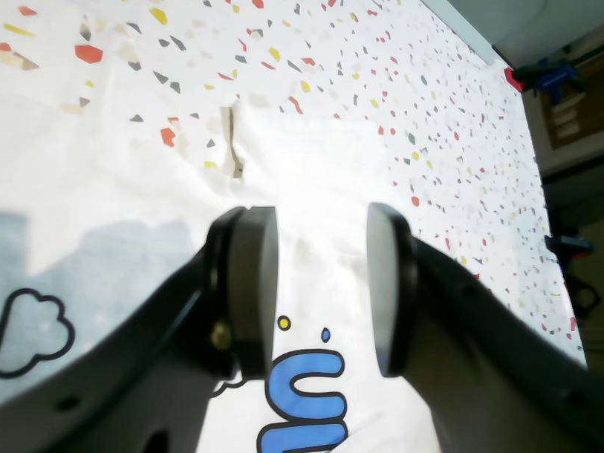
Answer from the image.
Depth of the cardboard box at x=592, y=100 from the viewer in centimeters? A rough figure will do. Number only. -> 167
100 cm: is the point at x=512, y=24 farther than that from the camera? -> No
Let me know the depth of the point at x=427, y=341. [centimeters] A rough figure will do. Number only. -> 8
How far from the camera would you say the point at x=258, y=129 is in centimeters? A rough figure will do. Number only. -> 31
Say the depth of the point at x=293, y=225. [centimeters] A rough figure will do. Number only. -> 30
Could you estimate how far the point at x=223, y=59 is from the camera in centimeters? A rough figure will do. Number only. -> 31
